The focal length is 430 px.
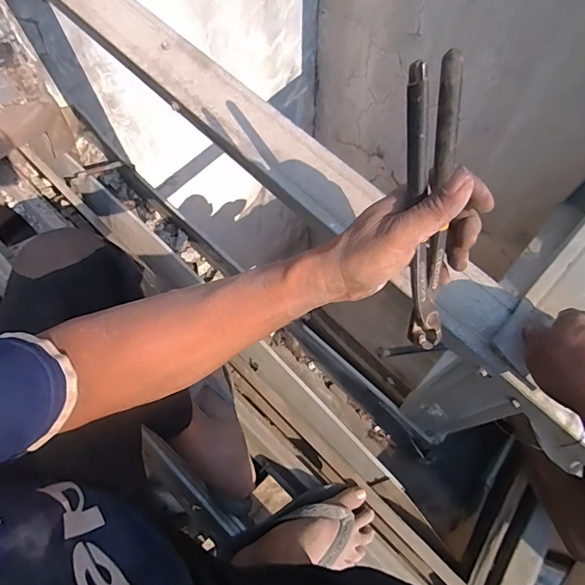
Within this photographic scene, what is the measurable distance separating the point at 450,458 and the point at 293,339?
413 millimetres

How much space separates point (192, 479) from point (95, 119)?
3.247 feet

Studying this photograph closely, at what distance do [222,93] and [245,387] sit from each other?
20.40 inches

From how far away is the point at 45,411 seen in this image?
0.298 meters

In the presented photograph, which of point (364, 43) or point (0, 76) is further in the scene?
point (364, 43)

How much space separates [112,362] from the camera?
336mm

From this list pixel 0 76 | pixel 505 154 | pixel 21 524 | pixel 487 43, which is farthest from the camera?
pixel 505 154

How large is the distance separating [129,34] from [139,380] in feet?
1.648

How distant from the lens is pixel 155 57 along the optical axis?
0.579 meters

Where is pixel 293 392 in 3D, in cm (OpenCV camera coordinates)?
(0.3, 19.5, 83.6)

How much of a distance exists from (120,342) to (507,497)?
74.8 centimetres

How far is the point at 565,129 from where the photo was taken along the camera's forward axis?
1291mm

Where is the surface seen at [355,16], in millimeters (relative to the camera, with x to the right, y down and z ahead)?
(222, -980, 1530)

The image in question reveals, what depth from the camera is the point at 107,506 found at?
1.196ft

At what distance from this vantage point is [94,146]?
1.133 m

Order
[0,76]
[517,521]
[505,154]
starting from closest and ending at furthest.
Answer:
[517,521]
[0,76]
[505,154]

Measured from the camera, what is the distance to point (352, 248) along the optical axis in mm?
311

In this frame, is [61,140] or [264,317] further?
[61,140]

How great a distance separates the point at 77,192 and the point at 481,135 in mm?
1277

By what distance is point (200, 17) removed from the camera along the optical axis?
1.243m

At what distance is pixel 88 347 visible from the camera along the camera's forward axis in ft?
1.095

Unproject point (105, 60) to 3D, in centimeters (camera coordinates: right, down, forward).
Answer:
(-47.9, -59.5, 110.5)

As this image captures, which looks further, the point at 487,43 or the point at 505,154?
the point at 505,154
